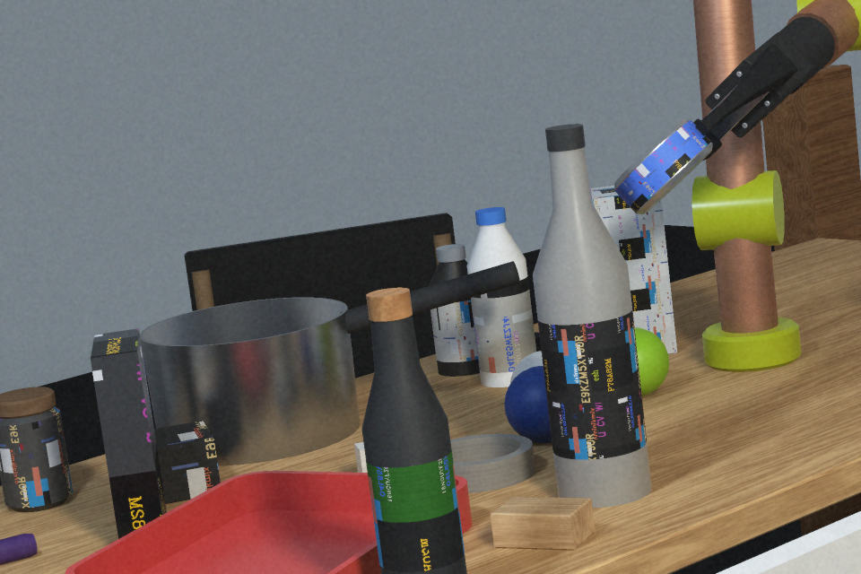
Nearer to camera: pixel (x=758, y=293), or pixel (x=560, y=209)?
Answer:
Pixel (x=560, y=209)
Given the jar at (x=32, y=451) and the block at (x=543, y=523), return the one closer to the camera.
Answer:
The block
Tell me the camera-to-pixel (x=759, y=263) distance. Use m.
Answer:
Around 2.07m
